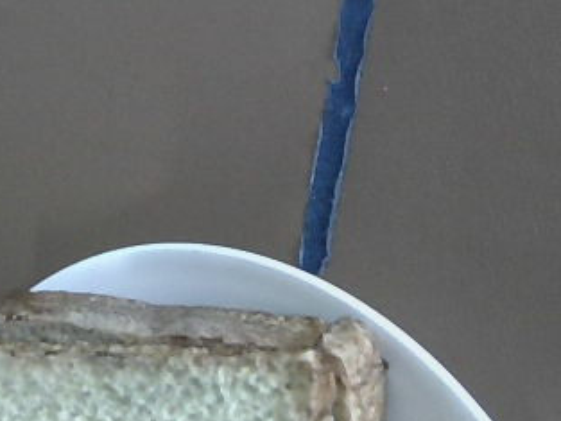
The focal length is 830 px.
Q: What depth does the camera see the surface at (2, 309) at, in cm? Leave out the unit.
A: 21.8
Q: Between the surface at (296, 373) and the surface at (199, 292), which is further from where the shot was taken?
A: surface at (199, 292)
Q: Say the depth of the surface at (11, 395). (in cm) Leave out the unit.
A: 20.0
Q: Give me the depth of the surface at (61, 58). (in cm) Leave out the unit.
A: 27.7
Q: Who's farther from the camera here, the surface at (49, 199) or the surface at (260, 332)?
A: surface at (49, 199)
